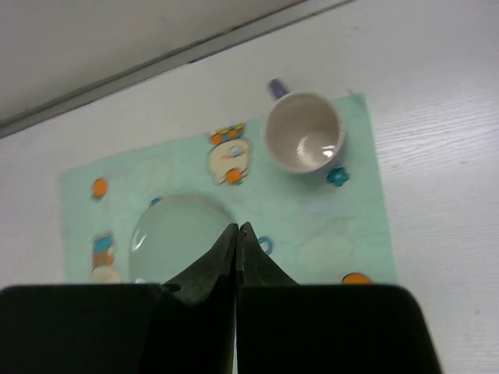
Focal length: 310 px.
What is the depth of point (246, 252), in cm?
10.2
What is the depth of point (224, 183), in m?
0.436
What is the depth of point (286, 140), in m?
0.320
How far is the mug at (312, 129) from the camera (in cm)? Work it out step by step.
Actual size ≈ 7.8 cm
Opposite edges: (265, 123), (344, 133)
Size in pixels = √((344 − 265)² + (133 − 123)²) = 80 px
Distance from the camera = focal length × actual size / size in pixels = 310 × 7.8 / 80 = 30.2 cm
